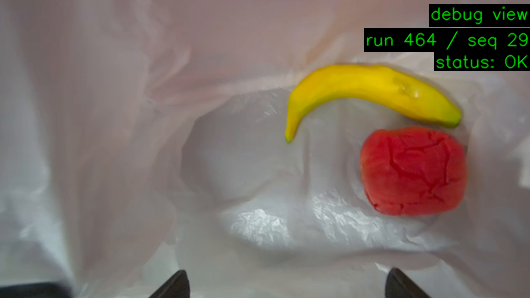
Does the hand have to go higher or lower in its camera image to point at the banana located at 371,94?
up

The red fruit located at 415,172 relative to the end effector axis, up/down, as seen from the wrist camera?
0.8 cm up

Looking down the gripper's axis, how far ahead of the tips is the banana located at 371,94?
15.6 cm

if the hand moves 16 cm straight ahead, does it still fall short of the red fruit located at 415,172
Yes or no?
no

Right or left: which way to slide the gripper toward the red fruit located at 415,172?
right

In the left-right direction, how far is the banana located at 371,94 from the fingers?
8.3 cm to the right

